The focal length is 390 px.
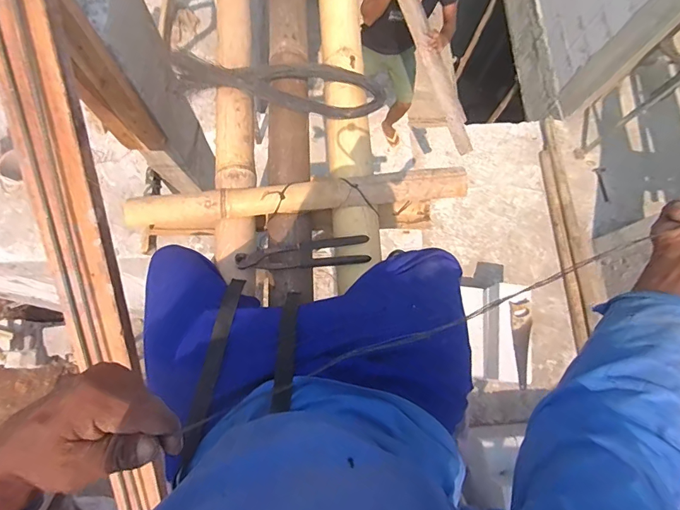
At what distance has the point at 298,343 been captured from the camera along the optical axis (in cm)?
55.3

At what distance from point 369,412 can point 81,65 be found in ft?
2.530

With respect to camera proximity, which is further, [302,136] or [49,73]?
[302,136]

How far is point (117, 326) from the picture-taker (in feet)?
2.362

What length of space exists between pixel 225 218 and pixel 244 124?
20.2 centimetres

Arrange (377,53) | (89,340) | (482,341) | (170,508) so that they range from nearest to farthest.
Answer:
1. (170,508)
2. (89,340)
3. (377,53)
4. (482,341)

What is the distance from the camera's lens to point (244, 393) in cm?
50.5

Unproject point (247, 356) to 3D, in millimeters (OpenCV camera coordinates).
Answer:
(-127, 140, 533)

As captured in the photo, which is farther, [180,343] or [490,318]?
[490,318]

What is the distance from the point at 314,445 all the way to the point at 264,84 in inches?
25.06

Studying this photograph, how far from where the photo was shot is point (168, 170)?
3.970 ft

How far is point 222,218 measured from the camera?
677 millimetres

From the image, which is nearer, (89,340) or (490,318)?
(89,340)

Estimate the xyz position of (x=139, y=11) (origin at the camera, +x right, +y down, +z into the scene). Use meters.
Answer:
(-0.456, -0.554, 0.863)

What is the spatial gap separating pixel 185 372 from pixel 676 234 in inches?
23.10

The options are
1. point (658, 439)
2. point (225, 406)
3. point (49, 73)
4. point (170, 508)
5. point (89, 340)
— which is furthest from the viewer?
point (89, 340)

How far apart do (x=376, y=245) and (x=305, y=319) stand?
7.95 inches

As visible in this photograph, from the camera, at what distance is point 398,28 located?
86.39 inches

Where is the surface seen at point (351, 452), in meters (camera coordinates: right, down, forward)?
(0.010, 0.186, 0.374)

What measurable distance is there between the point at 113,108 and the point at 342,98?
1.664 feet

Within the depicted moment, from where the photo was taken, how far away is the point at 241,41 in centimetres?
78.6

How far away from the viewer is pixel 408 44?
2.283 m

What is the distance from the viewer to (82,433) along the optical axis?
0.234 m
